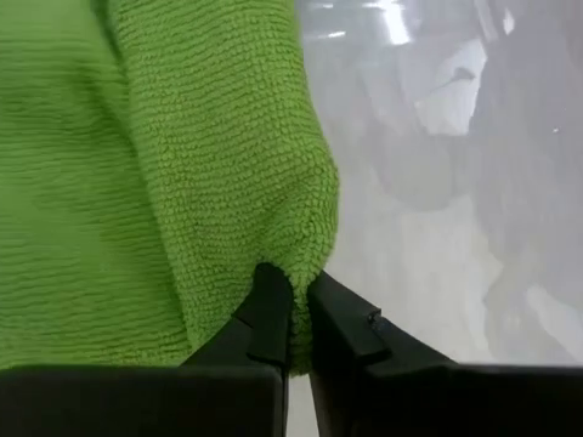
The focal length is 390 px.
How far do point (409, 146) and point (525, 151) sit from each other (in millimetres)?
75

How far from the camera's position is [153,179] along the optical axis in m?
0.11

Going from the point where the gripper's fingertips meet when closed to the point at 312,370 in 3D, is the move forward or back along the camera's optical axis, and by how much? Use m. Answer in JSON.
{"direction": "back", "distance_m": 0.021}

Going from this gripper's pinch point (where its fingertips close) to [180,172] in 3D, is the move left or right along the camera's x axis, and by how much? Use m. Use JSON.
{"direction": "left", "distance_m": 0.032}

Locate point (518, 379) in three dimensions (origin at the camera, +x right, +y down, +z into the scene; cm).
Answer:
(2.0, 1.4, 3.7)

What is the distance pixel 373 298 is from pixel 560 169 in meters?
0.14

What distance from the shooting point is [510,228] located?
0.620 ft

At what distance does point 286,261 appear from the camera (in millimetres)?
100

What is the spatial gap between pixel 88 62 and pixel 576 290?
9.25 inches

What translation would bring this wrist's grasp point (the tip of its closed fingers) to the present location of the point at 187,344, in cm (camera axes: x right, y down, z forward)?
(-3.1, 1.6, 0.2)

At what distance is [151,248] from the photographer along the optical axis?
0.373ft

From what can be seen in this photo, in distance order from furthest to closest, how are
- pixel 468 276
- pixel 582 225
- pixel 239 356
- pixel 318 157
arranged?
pixel 582 225
pixel 468 276
pixel 318 157
pixel 239 356

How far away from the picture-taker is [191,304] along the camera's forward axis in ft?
0.35

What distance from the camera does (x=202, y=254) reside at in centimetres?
10.8

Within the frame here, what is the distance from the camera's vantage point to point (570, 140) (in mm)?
222

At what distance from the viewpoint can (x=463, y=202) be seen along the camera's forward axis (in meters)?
0.18

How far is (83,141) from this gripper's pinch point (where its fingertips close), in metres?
0.08

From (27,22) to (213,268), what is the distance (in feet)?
0.28

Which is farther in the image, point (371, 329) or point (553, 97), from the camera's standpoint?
point (553, 97)

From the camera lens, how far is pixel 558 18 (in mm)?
234

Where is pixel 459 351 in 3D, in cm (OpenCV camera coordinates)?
(6.7, 5.4, 16.3)

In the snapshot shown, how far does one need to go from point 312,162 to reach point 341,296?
0.04 metres

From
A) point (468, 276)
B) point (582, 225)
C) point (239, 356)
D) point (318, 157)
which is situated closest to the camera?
point (239, 356)

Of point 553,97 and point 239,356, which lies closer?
point 239,356

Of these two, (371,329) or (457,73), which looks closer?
(371,329)

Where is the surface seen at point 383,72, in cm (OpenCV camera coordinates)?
(3.7, -6.0, 16.6)

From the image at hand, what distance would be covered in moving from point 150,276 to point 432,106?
13.8cm
